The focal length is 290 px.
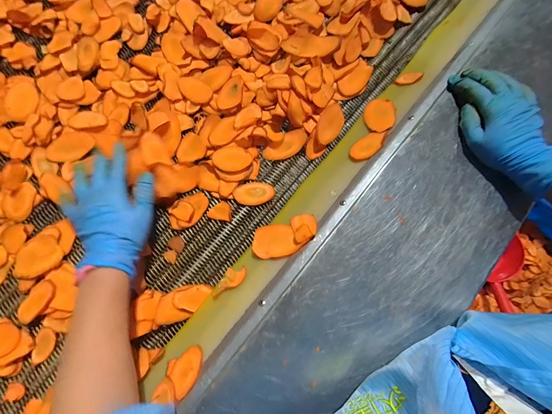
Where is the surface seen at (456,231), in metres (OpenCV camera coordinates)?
(0.233, 0.031, 0.369)

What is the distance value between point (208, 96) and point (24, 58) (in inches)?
12.11

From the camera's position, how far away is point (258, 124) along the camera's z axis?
17.28 inches

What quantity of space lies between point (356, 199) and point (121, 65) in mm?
424

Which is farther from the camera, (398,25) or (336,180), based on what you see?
(398,25)

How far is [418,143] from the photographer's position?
0.395 metres

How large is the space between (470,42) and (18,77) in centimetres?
71.7

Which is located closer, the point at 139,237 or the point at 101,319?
the point at 101,319

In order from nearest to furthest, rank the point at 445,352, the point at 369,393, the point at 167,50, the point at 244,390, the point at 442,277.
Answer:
the point at 445,352 < the point at 369,393 < the point at 244,390 < the point at 442,277 < the point at 167,50

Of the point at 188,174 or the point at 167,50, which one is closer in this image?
the point at 188,174

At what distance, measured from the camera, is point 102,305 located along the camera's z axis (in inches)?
11.66

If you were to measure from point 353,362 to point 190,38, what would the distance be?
20.02 inches

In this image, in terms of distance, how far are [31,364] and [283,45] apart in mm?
570

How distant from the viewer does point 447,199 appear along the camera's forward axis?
0.378 m

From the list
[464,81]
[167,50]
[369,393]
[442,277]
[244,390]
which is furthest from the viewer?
[167,50]

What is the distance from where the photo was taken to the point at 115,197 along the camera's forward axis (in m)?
0.357

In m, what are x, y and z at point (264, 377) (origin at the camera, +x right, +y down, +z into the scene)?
(-0.013, 0.193, 0.323)

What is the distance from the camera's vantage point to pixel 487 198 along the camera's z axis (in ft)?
1.258

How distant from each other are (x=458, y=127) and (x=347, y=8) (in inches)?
10.65

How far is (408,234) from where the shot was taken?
0.367 metres

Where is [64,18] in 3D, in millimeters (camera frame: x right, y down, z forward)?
(-355, -317, 480)

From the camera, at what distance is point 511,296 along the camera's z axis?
110.5cm

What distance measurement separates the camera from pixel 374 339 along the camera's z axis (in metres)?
0.336
